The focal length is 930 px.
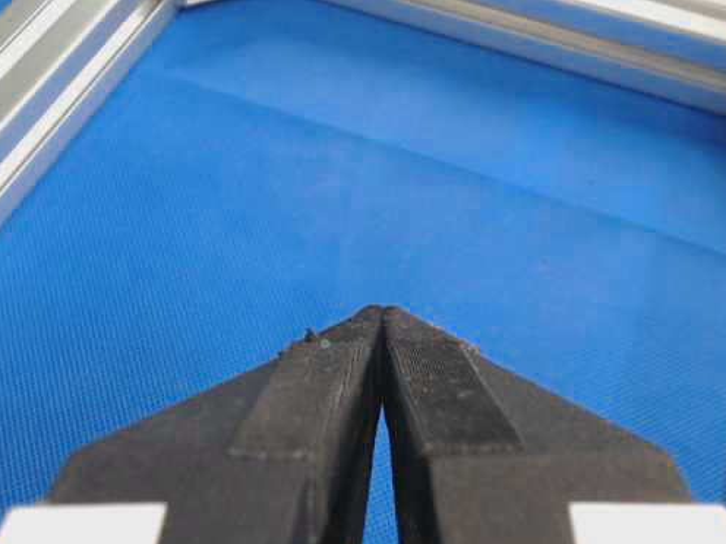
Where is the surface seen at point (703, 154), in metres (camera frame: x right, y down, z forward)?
(0.109, -0.038, 0.300)

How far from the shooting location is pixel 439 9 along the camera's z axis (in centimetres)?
32.4

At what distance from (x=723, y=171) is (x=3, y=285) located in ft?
0.718

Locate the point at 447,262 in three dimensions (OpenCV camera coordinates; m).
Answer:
(0.024, -0.003, 0.266)

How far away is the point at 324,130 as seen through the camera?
0.298 metres

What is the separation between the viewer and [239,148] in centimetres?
29.1

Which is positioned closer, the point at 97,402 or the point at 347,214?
the point at 97,402

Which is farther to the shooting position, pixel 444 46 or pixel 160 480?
pixel 444 46

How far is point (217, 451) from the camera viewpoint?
78 mm

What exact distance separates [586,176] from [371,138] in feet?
0.224

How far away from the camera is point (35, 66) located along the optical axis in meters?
0.274

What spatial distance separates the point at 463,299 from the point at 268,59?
0.116 meters

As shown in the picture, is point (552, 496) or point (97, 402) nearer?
point (552, 496)

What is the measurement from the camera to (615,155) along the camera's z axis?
0.297 m

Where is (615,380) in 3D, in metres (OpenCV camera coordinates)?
(0.066, 0.029, 0.243)

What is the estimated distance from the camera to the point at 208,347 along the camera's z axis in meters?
0.244

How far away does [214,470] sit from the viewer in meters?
0.074

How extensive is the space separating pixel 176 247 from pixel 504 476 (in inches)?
7.97

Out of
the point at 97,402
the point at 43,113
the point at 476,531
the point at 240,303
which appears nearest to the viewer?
the point at 476,531

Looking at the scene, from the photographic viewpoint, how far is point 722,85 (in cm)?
30.5

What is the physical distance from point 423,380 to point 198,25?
25.2 centimetres

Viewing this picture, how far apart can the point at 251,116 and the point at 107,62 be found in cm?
4.9

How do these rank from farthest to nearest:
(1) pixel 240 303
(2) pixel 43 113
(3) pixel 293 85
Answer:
(3) pixel 293 85 > (2) pixel 43 113 > (1) pixel 240 303
